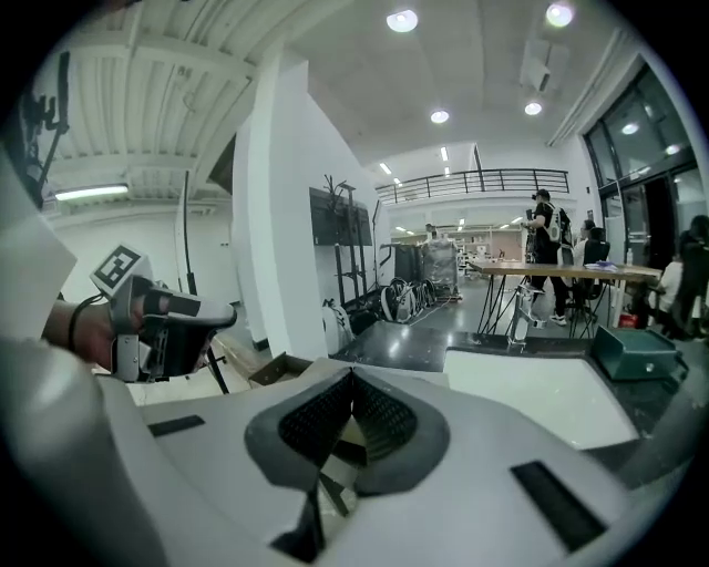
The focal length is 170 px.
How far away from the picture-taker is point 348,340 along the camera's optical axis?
56.92 inches

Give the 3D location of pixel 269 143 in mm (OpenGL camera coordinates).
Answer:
(-370, 635, -560)

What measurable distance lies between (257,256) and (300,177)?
44.5 centimetres

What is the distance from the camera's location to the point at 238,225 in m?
1.279

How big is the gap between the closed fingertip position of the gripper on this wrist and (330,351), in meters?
1.343

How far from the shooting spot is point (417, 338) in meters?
0.510

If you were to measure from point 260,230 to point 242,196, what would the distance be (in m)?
0.913

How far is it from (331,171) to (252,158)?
1.822 m

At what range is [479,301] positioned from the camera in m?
2.474

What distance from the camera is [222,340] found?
1.732m

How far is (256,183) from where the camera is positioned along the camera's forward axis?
25.33 inches

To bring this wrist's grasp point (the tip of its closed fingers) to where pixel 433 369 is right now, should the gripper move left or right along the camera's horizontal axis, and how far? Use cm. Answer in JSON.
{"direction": "right", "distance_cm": 19.8}

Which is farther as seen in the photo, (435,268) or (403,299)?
(435,268)

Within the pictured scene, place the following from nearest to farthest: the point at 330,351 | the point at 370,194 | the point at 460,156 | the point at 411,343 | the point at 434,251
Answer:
the point at 411,343 → the point at 330,351 → the point at 434,251 → the point at 370,194 → the point at 460,156

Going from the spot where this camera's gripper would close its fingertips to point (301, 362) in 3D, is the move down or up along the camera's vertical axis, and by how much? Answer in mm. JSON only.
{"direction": "down", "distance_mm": 115}

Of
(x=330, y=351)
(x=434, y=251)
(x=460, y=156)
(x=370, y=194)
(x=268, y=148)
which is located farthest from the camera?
(x=460, y=156)

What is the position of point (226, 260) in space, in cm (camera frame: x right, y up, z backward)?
(-284.2, 57.6, -320.5)

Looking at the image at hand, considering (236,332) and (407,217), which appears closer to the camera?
(236,332)

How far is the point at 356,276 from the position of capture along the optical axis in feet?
7.070

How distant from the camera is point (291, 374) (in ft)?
1.160

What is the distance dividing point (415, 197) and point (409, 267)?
446.3cm

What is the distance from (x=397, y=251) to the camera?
310.0 centimetres

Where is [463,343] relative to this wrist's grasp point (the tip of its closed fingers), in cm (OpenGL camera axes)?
(34.1, -12.1, -33.2)

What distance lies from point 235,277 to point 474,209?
7597 millimetres

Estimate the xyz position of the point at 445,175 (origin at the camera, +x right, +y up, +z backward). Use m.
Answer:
(3.387, 4.066, -4.999)

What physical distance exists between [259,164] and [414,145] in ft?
23.520
